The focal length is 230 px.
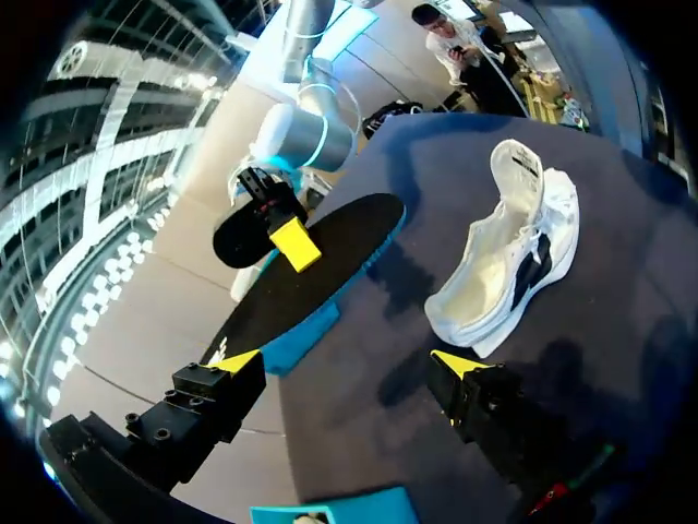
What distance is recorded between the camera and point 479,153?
0.400 metres

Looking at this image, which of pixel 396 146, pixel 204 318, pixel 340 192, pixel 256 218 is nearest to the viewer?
pixel 256 218

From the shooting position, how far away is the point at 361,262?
0.134m

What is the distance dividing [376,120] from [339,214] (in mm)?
1661

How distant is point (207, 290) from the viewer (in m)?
2.141

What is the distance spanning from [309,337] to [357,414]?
0.806 ft

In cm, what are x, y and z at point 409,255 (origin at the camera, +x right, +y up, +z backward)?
(12.7, 2.3, -45.9)

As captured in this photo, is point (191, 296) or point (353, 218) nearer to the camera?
point (353, 218)

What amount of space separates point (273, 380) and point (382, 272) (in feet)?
5.563

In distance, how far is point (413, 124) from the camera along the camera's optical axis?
2.255 feet

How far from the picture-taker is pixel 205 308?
196.9 cm

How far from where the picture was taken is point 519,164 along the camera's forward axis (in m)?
0.160

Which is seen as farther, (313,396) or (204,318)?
(204,318)

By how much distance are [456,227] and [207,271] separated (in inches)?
100.85

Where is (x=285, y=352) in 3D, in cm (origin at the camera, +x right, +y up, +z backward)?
(-16.6, -22.6, -57.4)

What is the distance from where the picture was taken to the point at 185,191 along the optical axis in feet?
7.237

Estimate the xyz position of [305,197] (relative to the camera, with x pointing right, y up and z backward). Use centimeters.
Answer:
(-38.6, 65.9, -207.0)

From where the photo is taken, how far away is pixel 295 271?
0.536 ft

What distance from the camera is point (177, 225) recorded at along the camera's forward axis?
6.873 ft

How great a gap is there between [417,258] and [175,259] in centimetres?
255.7

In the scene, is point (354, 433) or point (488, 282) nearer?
point (488, 282)

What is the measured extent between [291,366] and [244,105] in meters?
2.336

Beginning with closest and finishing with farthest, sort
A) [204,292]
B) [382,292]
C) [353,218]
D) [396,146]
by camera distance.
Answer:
[353,218], [382,292], [396,146], [204,292]
